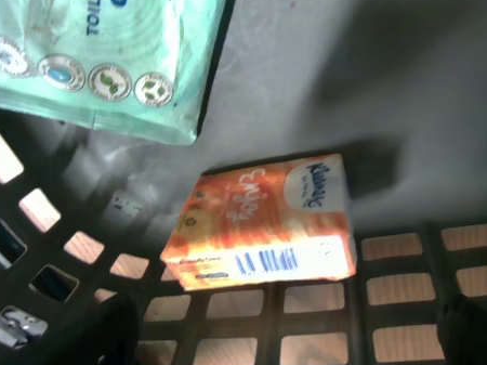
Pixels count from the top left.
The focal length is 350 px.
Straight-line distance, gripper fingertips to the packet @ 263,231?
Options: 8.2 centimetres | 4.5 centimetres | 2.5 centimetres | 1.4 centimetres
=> 4.5 centimetres
